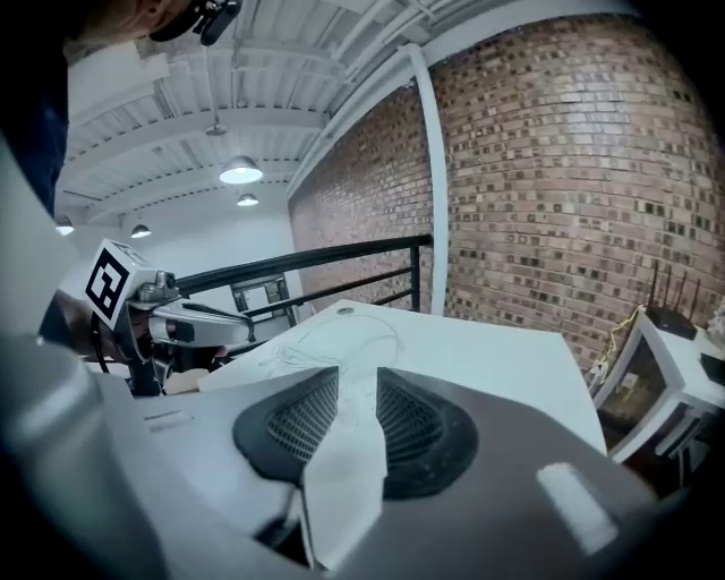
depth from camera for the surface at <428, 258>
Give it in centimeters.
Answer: around 130.9 cm
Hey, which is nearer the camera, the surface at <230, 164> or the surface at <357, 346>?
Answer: the surface at <357, 346>
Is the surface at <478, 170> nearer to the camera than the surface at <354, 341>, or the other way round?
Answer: the surface at <354, 341>
